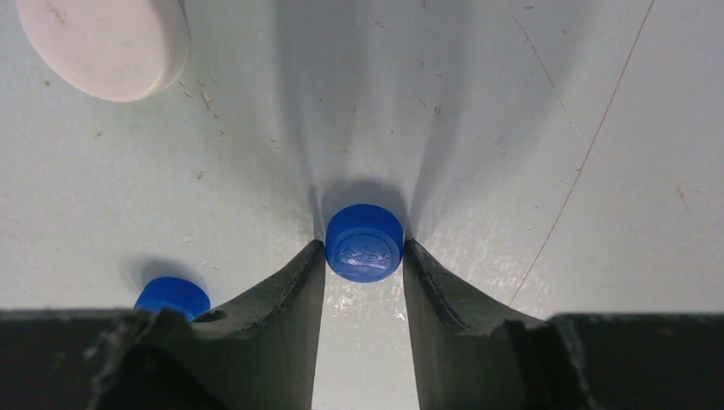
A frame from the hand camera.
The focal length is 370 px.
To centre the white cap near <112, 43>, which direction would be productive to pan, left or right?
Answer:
left
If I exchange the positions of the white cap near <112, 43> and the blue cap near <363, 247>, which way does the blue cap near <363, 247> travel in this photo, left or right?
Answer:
left
